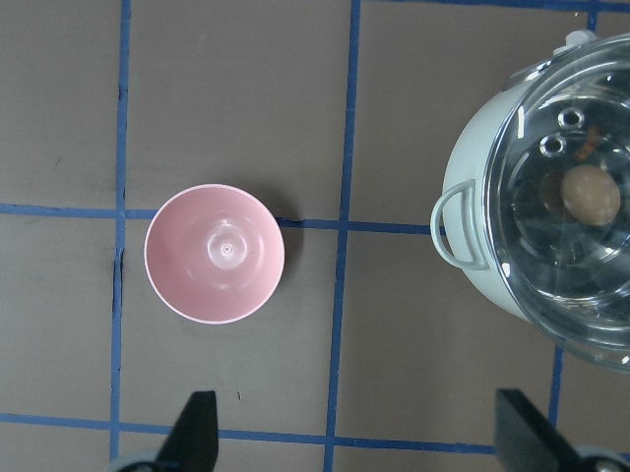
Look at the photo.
the depth at the spot at pixel (x=329, y=398), in centimetres?
Answer: 49.5 cm
Which one's further back, the spot at pixel (x=144, y=361) or the spot at pixel (x=541, y=193)?
Answer: the spot at pixel (x=144, y=361)
Let me know the depth of the spot at pixel (x=408, y=140). Measure in centimetres.
Answer: 47.4 cm
